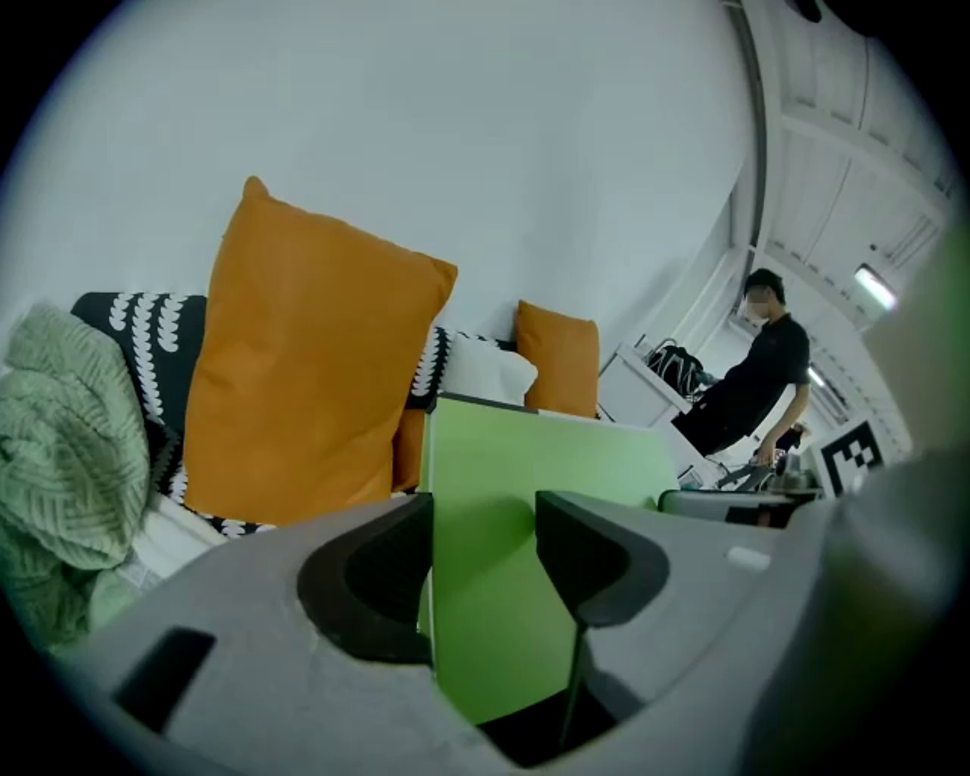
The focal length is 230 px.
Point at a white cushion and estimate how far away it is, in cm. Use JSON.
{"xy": [479, 370], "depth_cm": 52.8}
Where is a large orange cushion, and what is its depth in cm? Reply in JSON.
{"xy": [322, 314], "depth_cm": 24.0}
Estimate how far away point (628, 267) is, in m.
0.757
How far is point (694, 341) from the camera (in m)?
2.486
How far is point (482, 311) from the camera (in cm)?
59.0
